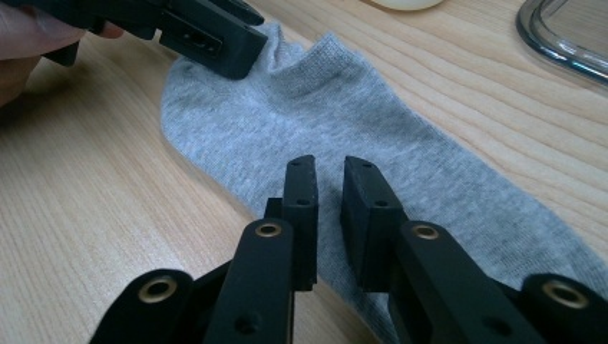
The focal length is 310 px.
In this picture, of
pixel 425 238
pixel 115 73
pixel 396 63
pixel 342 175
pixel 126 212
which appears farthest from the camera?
pixel 115 73

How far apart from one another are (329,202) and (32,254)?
123 mm

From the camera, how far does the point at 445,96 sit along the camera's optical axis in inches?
5.45

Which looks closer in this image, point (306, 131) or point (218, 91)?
point (306, 131)

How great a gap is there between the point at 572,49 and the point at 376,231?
14.2 cm

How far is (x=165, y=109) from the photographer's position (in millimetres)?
150

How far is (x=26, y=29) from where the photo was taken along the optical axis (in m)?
0.118

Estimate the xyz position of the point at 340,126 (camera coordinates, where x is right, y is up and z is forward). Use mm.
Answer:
(15, 18, 126)

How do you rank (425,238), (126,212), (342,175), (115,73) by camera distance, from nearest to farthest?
1. (425,238)
2. (342,175)
3. (126,212)
4. (115,73)

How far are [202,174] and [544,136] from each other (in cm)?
14.0

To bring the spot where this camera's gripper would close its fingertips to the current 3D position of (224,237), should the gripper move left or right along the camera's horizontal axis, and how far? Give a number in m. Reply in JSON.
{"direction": "left", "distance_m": 0.039}

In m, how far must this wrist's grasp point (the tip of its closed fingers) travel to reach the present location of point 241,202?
0.033

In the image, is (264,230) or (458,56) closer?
(264,230)

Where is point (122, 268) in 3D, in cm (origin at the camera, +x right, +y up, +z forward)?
(-6.9, -3.7, 11.8)

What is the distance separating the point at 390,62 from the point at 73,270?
164 mm

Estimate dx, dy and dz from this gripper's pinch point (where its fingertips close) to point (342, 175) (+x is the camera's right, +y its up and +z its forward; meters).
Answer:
(0.005, 0.005, -0.003)

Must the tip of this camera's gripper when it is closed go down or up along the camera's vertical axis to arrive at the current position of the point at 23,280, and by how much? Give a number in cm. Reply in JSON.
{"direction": "down", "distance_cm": 3.6}

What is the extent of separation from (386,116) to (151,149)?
4.17 inches

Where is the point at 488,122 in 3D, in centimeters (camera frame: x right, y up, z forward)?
(7.7, 2.1, 12.9)

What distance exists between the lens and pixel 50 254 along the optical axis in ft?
0.408

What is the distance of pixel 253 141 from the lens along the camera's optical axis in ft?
0.416

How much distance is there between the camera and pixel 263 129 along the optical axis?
131 mm

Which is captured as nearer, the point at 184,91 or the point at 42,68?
the point at 184,91

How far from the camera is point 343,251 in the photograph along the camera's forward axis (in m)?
0.093

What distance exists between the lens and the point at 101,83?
0.171m

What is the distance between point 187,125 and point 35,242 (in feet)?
0.257

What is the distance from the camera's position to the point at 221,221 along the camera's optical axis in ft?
0.403
